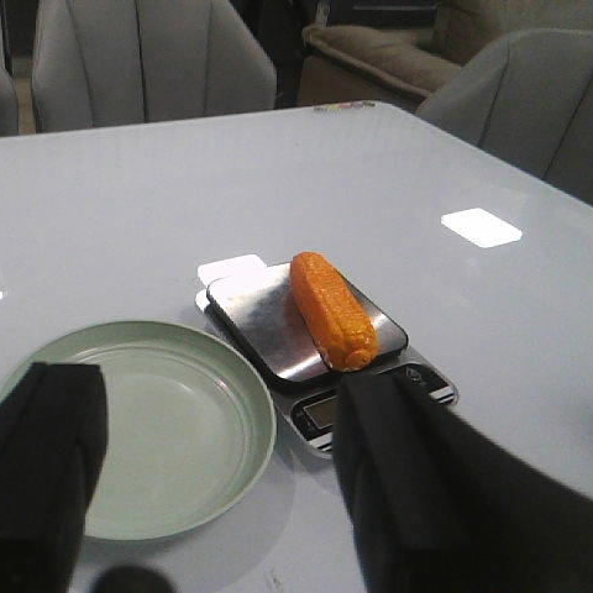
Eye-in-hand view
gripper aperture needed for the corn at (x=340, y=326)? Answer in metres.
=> 0.044 m
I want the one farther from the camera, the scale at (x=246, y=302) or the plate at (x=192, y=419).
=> the scale
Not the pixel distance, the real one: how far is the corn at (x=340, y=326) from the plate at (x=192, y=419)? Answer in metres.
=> 0.130 m
